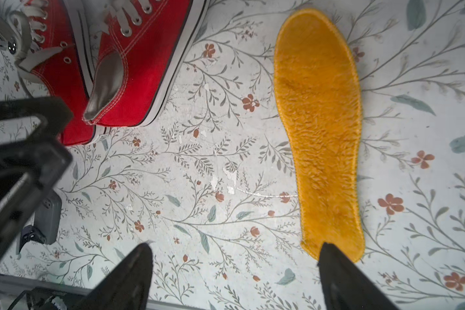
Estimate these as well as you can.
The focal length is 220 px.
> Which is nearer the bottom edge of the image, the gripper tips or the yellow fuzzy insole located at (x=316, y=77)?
the gripper tips
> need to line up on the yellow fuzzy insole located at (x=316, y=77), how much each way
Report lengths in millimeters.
71 to the right, then 39 up
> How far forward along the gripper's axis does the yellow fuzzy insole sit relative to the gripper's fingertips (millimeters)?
142
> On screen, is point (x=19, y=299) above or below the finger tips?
below
